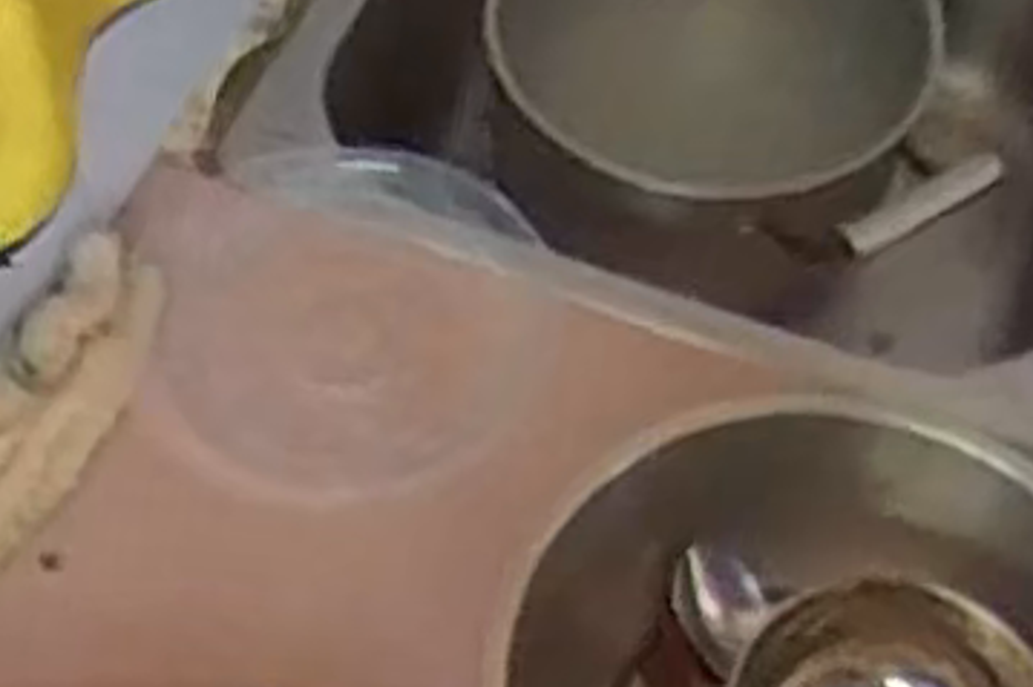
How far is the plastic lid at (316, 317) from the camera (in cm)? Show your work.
Edge pixels: (157, 338), (551, 338)
Actual size ~ 16.5 cm
Apparent size = 551 - 157 = 394 px
Focal length ~ 1760 px
Distance = focal length * actual size / apparent size = 1760 * 16.5 / 394 = 73.7 cm
